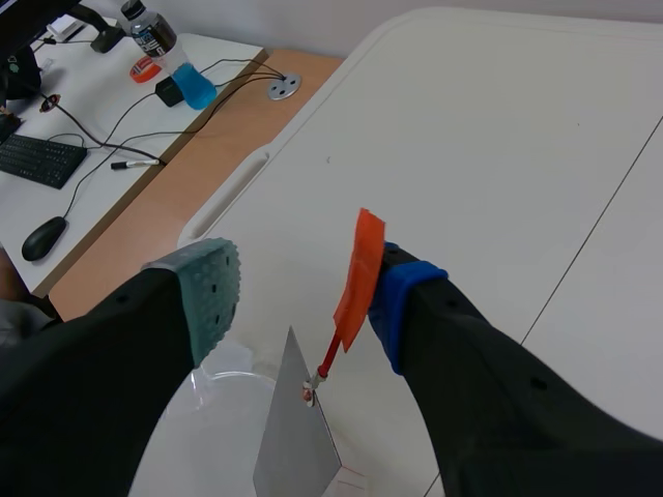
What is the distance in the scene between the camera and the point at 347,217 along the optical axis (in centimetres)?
31.1

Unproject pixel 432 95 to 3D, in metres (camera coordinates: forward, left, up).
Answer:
(0.342, -0.080, 0.127)

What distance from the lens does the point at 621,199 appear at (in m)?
0.24

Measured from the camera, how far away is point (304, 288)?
0.29m

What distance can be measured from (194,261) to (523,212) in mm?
231

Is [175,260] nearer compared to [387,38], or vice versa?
[175,260]

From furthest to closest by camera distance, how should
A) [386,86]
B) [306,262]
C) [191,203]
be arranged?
[191,203] > [386,86] > [306,262]

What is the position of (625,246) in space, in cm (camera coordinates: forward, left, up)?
(22.9, -16.4, -0.1)

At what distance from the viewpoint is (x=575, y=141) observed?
0.27 metres

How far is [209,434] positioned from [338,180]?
0.684ft

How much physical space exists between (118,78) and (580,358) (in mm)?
1253

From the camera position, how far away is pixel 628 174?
9.77 inches

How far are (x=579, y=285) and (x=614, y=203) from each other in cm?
5.9

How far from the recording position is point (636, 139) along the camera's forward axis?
0.26m

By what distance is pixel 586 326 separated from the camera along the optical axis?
0.22 m

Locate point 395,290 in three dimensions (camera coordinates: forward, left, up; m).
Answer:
(0.084, -0.012, -0.009)

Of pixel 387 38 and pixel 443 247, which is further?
pixel 387 38

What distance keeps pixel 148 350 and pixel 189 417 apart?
233mm

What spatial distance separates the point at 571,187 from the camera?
25.8 centimetres

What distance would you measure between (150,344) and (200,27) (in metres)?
1.17

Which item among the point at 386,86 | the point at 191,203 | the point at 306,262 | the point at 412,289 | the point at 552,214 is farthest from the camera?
the point at 191,203

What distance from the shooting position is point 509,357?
60 millimetres

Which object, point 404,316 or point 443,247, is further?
point 443,247
